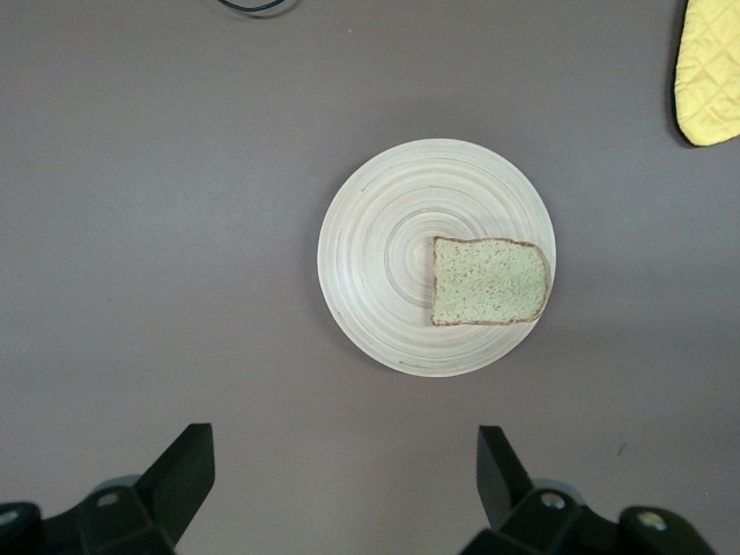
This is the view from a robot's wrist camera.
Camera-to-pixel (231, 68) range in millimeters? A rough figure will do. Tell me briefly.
The distance between the lens and pixel (231, 68) is 586 mm.
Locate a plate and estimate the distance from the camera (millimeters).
(383, 253), 598 mm
